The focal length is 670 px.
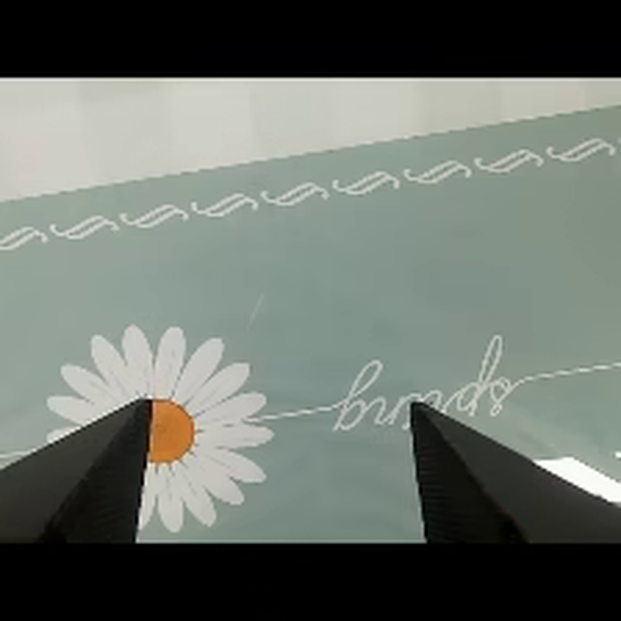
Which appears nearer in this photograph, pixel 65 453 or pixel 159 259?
pixel 65 453

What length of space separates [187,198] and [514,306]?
0.570 ft

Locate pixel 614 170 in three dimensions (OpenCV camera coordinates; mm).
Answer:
(159, -74, 326)

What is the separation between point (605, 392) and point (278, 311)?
181mm

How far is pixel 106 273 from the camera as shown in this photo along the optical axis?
13.01 inches

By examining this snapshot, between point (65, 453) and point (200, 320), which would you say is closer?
point (65, 453)

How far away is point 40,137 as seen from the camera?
311 millimetres

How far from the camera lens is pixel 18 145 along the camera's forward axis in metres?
0.31

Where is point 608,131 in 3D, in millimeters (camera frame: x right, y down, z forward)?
(154, -91, 321)

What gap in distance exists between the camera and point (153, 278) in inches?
13.06

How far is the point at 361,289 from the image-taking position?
33.7 centimetres

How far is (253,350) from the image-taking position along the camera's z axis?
1.129ft

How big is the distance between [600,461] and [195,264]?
0.25 m

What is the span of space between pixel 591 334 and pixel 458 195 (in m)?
0.10

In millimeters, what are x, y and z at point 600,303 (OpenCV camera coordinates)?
(160, -9, 343)

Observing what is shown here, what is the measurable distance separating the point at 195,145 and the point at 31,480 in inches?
9.84

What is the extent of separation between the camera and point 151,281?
0.33m

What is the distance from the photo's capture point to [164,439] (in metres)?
0.36

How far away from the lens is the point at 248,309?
1.108 ft

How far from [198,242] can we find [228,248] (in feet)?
0.05
